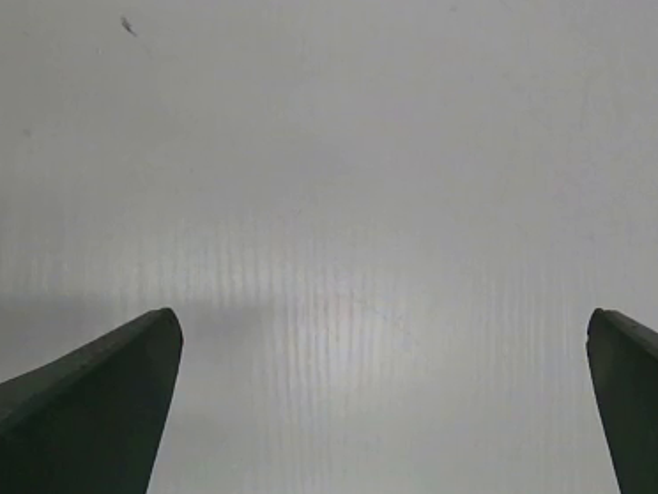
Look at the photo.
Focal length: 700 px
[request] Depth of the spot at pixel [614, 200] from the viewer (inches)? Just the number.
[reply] 12.4
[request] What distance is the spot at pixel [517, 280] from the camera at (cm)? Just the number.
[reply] 29.2
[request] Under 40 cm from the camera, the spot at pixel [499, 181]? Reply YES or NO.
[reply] YES
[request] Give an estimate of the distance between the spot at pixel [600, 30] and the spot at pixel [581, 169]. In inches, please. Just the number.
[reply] 2.8
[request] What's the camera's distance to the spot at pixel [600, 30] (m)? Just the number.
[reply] 0.321
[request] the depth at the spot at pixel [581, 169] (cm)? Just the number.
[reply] 30.9
